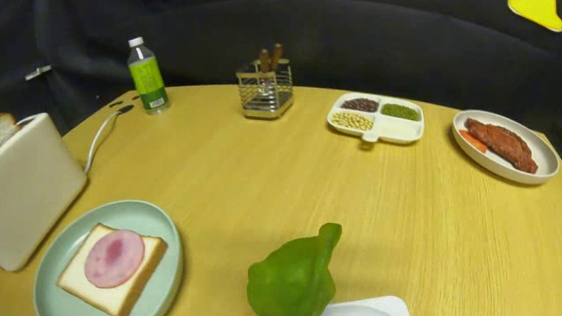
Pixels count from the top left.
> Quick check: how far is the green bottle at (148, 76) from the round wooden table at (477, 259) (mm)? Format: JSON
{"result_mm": 693}
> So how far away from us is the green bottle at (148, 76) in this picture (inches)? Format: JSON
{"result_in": 23.0}
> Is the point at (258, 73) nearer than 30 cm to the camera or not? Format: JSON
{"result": false}
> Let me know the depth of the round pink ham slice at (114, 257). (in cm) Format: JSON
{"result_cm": 24.9}
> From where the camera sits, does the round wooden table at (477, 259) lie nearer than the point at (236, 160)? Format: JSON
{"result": true}
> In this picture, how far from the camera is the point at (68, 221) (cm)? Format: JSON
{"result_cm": 35.5}
